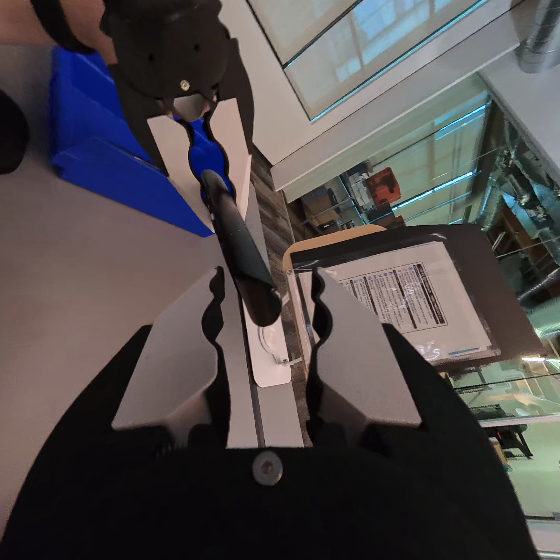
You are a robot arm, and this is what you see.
the point at 130,427 z distance from camera: 6 centimetres
the point at 411,119 z distance from camera: 317 centimetres
the point at 525,29 z distance from camera: 252 centimetres
the point at 215,411 z distance from camera: 7 centimetres
the point at 406,283 z distance from camera: 50 centimetres
